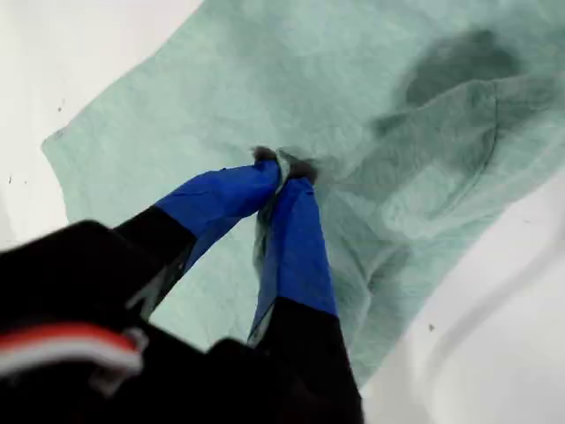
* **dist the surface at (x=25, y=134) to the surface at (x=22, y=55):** 7.2 cm.
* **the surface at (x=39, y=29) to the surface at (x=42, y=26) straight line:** 0.6 cm.
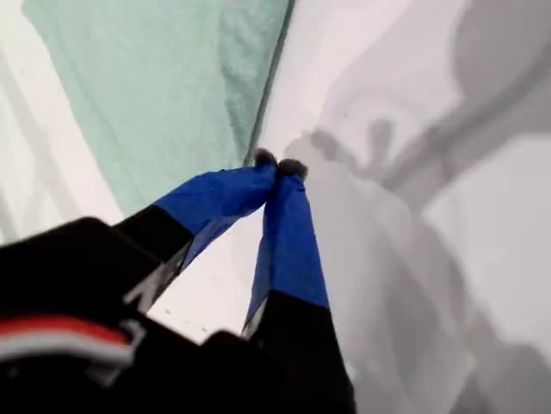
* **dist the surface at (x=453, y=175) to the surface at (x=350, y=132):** 4.4 cm.
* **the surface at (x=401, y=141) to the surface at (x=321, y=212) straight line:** 5.0 cm.
